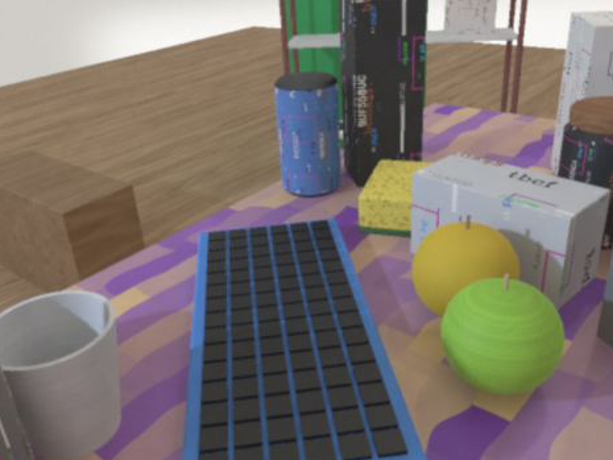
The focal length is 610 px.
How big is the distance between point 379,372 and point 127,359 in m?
0.180

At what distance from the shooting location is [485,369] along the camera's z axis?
353 millimetres

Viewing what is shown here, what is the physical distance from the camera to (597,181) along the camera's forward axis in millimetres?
500

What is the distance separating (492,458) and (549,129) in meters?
0.581

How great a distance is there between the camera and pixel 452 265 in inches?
16.26

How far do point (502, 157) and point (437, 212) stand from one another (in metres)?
0.272

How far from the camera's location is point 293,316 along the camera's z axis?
43.8cm

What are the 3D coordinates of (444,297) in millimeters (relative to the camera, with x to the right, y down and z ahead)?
(94, 46, 419)

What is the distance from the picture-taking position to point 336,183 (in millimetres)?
667

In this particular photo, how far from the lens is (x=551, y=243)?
1.433ft

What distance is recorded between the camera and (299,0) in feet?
7.241

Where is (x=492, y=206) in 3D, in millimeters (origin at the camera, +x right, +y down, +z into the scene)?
(140, -18, 463)

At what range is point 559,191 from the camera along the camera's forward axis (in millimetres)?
459

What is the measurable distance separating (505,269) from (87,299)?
0.271 metres

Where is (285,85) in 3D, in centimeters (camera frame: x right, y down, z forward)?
(-2.1, -14.5, 61.4)

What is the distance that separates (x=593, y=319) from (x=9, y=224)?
1.810 m

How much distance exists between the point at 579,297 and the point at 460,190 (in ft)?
0.395

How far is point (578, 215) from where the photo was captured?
0.427m
